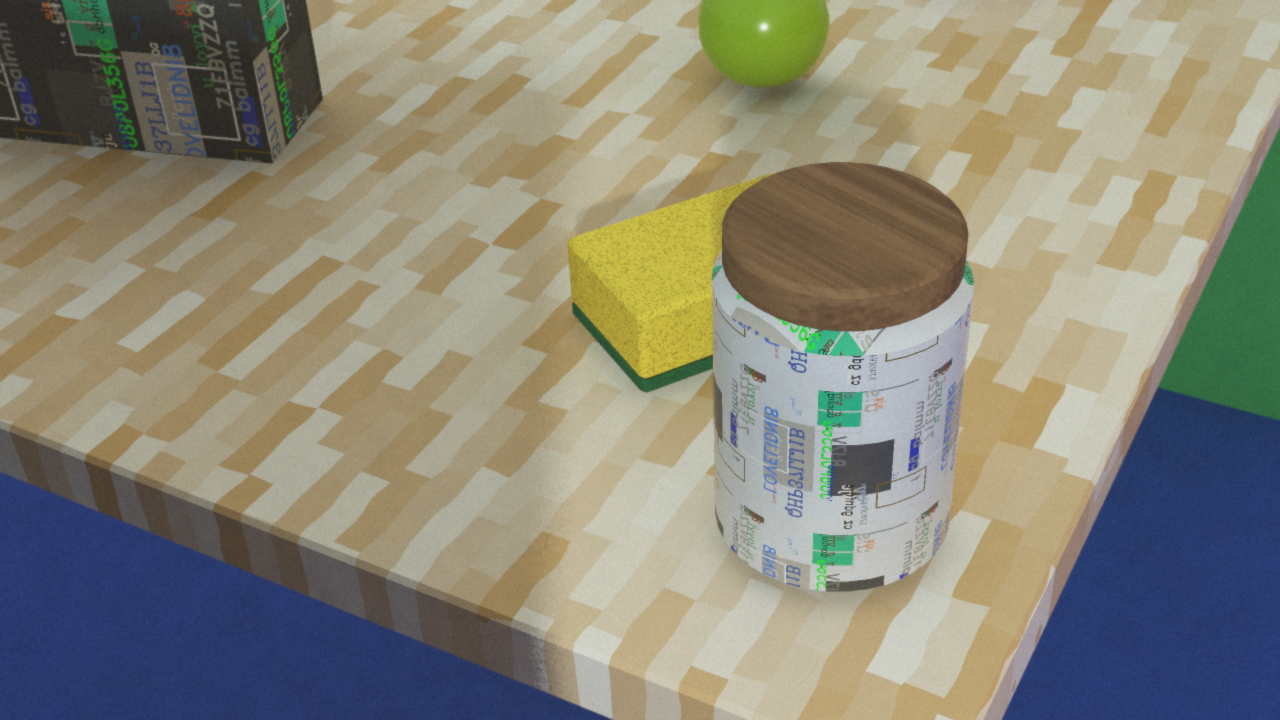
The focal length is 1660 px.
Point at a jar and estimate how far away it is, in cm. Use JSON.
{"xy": [838, 373], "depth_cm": 48.3}
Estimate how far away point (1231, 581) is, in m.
1.682
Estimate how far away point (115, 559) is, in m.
1.768
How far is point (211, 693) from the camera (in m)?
1.615
